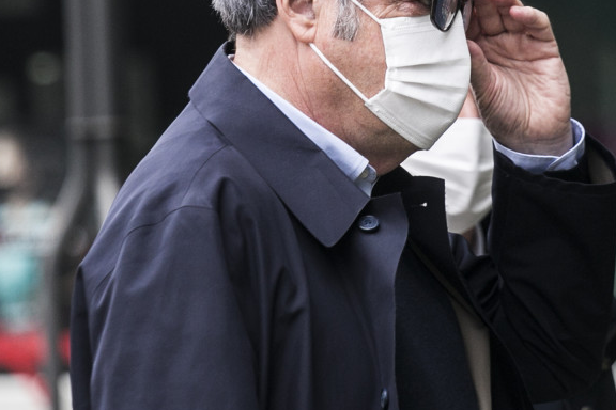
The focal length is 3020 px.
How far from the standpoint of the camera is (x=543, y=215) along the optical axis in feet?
13.2

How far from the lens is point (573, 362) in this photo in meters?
4.19

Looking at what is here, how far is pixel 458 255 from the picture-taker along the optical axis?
4.37m

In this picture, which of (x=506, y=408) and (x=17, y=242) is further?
(x=17, y=242)

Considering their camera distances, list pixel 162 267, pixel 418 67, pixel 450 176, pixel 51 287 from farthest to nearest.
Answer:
pixel 51 287 → pixel 450 176 → pixel 418 67 → pixel 162 267

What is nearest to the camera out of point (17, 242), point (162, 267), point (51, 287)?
point (162, 267)

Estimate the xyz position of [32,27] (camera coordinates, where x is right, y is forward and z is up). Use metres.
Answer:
(-1.92, 21.17, 1.24)

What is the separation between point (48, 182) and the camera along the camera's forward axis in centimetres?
2108

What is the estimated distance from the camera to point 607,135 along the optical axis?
19936 millimetres

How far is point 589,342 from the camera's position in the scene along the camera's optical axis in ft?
13.7

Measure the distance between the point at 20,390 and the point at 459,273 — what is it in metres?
12.9

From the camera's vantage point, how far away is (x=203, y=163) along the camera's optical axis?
3428 millimetres

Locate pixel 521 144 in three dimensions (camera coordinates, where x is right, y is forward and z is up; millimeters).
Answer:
(300, 4237, 85)

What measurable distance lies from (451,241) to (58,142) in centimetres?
1679

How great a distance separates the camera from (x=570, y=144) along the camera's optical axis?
4231 millimetres

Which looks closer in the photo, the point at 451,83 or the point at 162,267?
the point at 162,267

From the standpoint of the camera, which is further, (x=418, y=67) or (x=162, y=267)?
(x=418, y=67)

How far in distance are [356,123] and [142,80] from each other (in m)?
17.0

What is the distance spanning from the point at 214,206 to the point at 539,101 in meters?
1.05

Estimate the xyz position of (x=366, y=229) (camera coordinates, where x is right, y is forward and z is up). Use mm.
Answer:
(69, 3586, -29)

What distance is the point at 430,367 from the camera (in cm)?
368

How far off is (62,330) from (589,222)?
4.08 metres

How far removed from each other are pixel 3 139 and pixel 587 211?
1740cm
